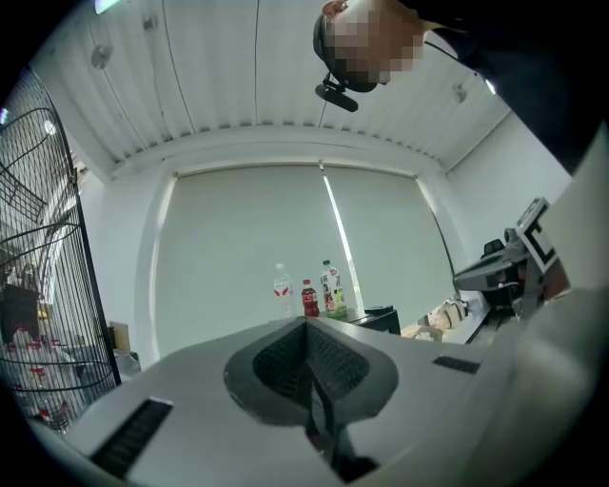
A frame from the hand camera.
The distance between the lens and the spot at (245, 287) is 1.072 m.
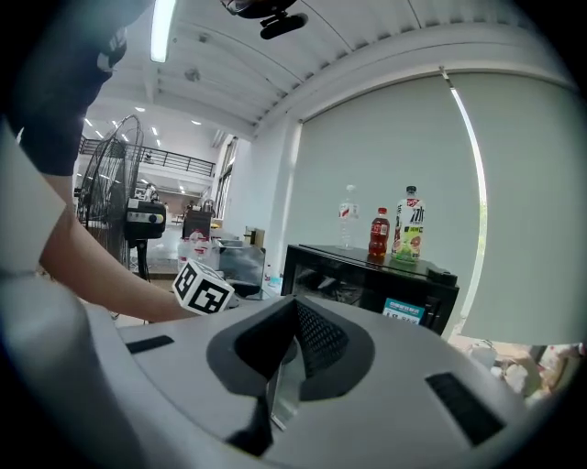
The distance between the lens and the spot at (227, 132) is 2.114 m.
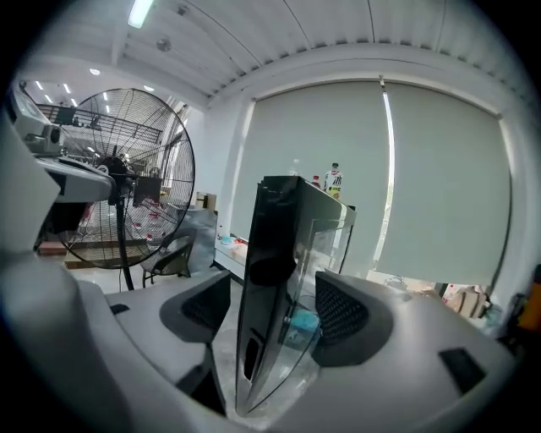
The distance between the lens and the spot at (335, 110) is 1.066 m.
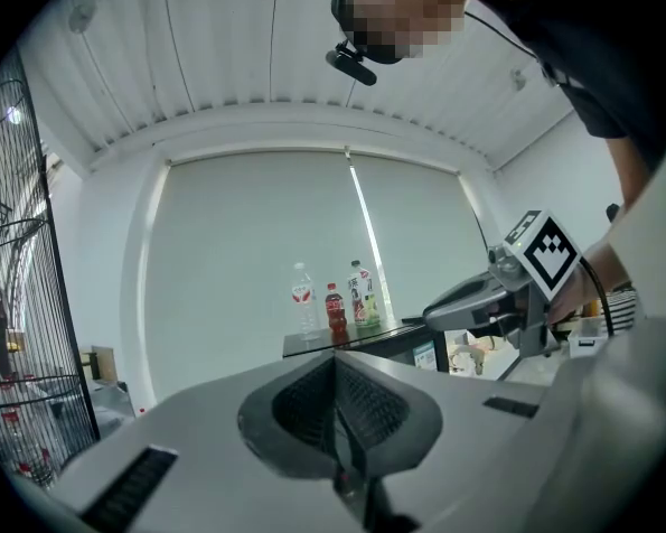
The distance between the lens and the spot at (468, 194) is 1.920 m.
